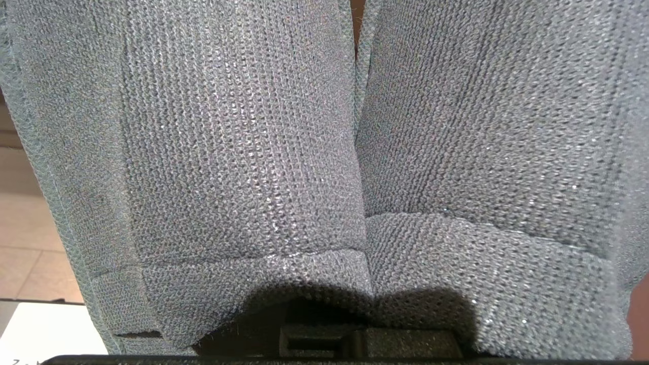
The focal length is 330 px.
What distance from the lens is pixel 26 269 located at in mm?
670

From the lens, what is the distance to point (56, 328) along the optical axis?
0.40 meters

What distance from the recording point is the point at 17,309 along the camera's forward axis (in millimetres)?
408

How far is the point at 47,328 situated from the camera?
15.73 inches

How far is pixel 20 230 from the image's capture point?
0.71 m

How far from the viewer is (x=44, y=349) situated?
39.0 cm

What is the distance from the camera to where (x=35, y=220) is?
0.73 metres

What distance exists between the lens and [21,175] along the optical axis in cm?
78.1

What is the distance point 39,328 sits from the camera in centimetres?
39.9
